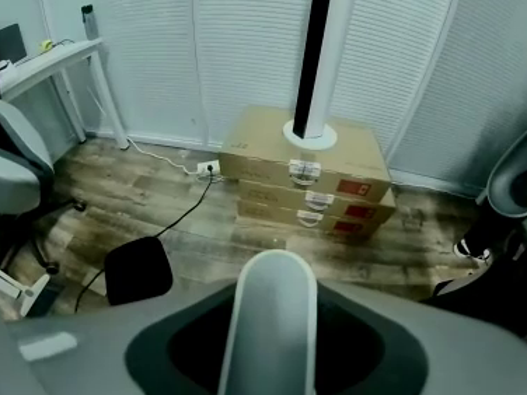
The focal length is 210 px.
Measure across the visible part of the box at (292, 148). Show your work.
Real size ≈ 67.9 cm
Opposite edges: (228, 138), (384, 164)
Apparent size = √((384 − 228)² + (164 − 138)²) = 158 px
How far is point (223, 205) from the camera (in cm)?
110.7
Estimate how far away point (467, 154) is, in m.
1.147
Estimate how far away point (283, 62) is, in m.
0.968
